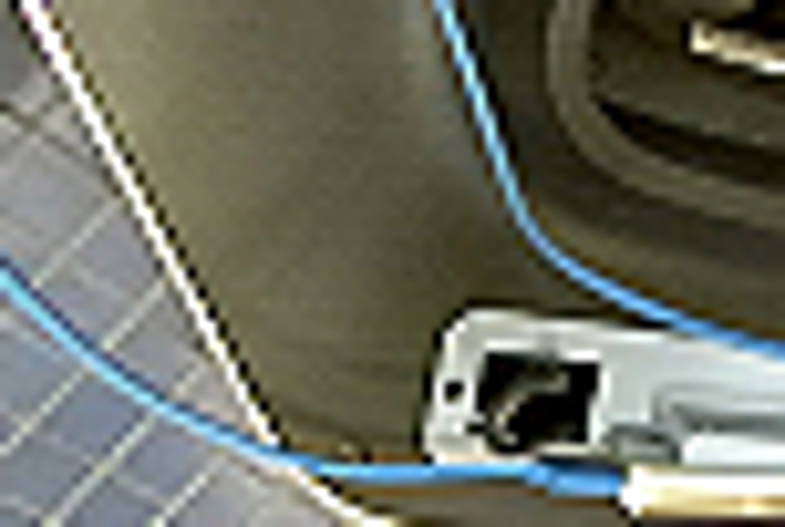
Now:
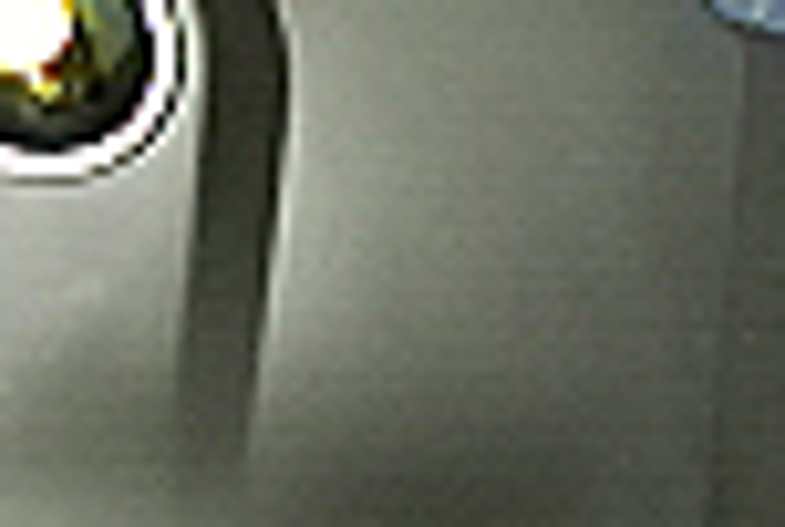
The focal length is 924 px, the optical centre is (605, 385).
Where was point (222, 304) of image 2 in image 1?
out of view
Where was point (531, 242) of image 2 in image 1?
out of view
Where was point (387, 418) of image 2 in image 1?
out of view
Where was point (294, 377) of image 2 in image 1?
out of view
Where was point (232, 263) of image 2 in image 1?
out of view
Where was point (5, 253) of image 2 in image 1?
out of view
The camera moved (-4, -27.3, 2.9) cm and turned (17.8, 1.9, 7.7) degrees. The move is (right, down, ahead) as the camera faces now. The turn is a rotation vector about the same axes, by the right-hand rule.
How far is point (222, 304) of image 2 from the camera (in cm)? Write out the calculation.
Match in image 1: out of view, so can't triangulate
Depth ≈ 21.8 cm
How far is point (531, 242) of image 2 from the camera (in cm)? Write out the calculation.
Match in image 1: out of view, so can't triangulate
Depth ≈ 25.6 cm
